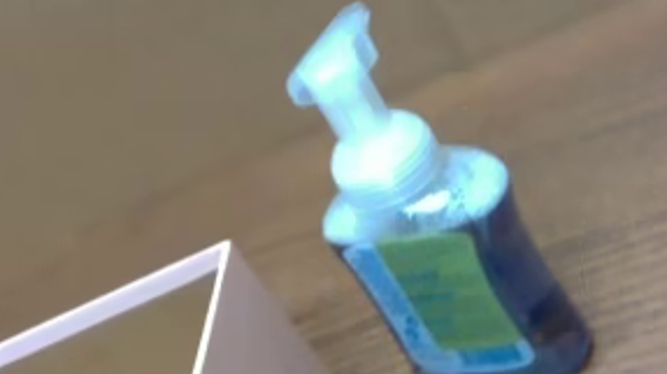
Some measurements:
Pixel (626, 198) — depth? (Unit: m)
approximately 0.395 m
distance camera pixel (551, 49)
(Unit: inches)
approximately 22.2 in
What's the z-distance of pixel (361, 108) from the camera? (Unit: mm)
approximately 285 mm
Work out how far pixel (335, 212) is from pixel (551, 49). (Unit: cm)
approximately 31.4 cm
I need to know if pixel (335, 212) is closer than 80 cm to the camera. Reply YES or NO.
YES
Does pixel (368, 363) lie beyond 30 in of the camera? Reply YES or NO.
NO
